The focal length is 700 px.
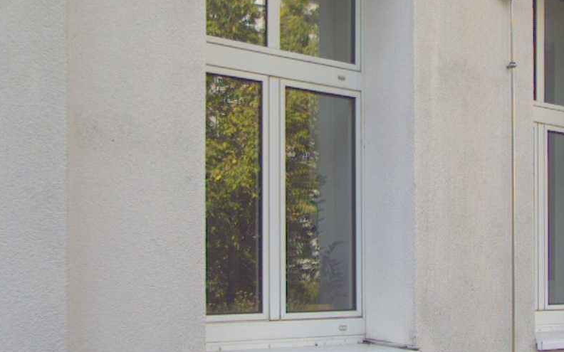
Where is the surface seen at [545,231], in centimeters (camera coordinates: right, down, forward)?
(200, 41, 528)

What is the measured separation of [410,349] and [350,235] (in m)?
0.68

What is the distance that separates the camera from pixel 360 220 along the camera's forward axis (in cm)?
379

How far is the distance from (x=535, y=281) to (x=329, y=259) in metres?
1.43

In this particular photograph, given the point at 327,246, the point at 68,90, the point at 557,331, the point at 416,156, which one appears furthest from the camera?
the point at 557,331

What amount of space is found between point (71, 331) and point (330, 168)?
2.09 metres

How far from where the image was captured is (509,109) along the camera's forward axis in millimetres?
3878

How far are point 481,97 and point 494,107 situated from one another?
0.36 feet

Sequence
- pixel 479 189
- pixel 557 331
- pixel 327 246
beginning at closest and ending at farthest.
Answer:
pixel 479 189 < pixel 327 246 < pixel 557 331

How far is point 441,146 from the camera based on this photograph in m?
3.59

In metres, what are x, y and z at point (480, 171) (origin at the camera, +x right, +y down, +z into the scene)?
(1.05, -0.02, 3.72)

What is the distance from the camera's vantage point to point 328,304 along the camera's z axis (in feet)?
13.1

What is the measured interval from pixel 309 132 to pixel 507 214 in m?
1.26

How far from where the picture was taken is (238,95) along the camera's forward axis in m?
3.26

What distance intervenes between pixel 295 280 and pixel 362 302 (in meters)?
0.38

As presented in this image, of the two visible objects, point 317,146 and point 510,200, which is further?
point 317,146

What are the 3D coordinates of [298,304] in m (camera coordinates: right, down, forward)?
(0.10, 0.70, 3.91)

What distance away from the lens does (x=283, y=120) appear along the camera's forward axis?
3.59 m

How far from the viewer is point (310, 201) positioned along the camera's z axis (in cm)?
386

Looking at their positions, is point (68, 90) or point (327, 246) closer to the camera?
point (68, 90)

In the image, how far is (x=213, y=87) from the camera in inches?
133

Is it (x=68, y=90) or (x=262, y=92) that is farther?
(x=262, y=92)

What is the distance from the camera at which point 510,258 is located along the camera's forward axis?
3766 millimetres
